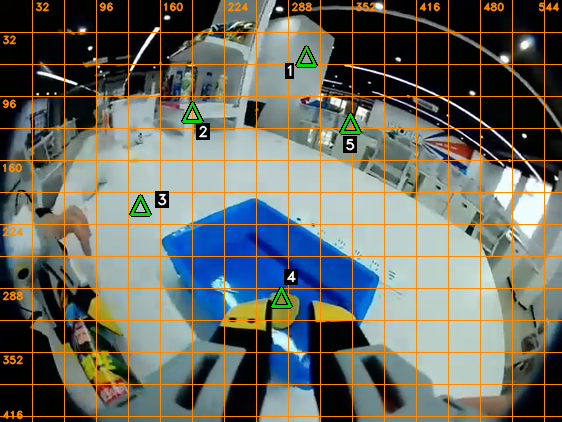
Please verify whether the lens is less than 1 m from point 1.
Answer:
no
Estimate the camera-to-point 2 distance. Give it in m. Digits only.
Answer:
0.742
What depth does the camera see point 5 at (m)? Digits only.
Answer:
2.112
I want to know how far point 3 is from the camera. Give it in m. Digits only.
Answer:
0.316
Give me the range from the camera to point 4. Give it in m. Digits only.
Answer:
0.230
